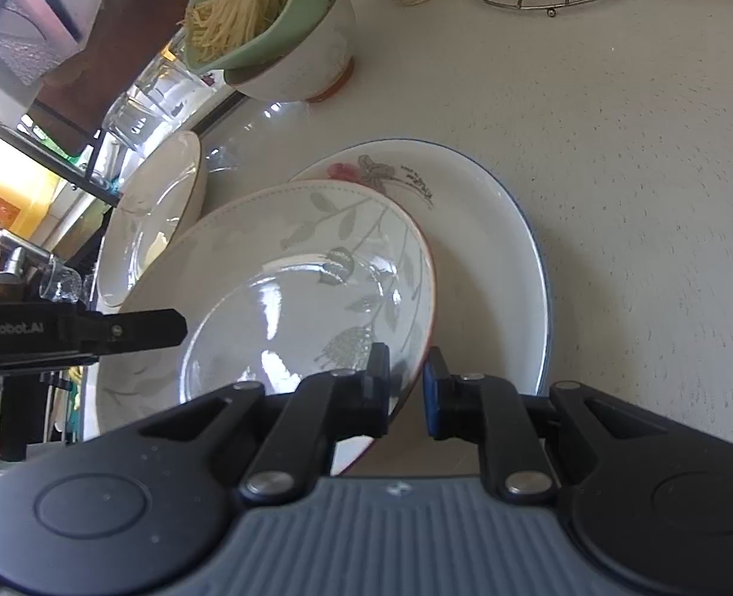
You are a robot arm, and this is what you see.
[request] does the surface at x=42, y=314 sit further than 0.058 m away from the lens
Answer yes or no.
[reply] Yes.
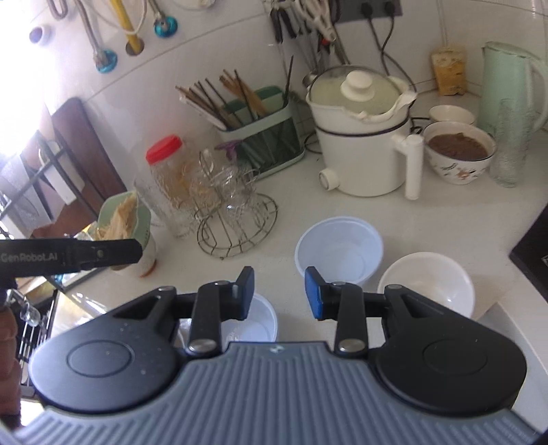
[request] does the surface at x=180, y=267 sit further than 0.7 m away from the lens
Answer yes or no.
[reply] No.
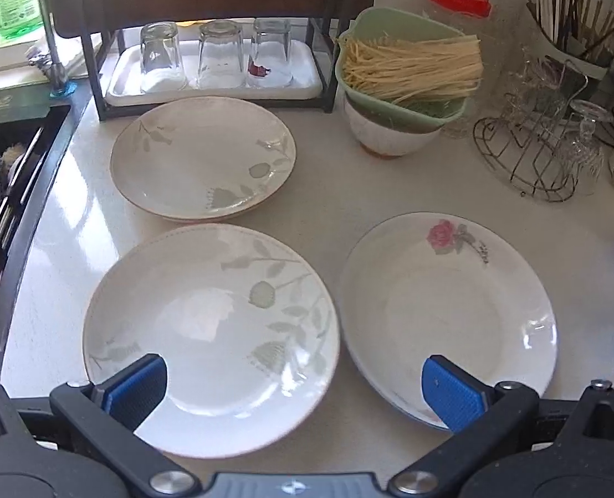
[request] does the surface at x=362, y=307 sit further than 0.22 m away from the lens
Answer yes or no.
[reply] Yes.
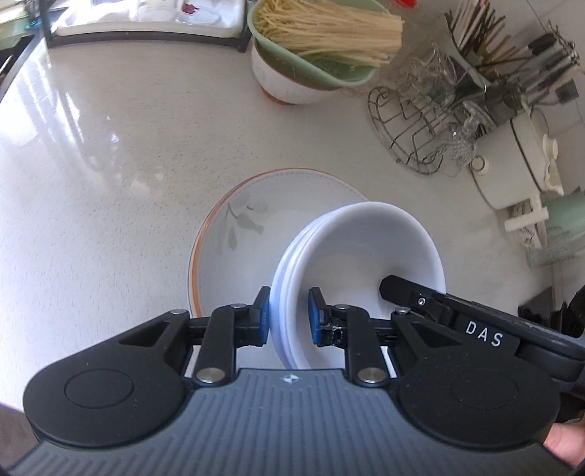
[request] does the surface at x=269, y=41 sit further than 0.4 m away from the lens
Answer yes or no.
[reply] No.
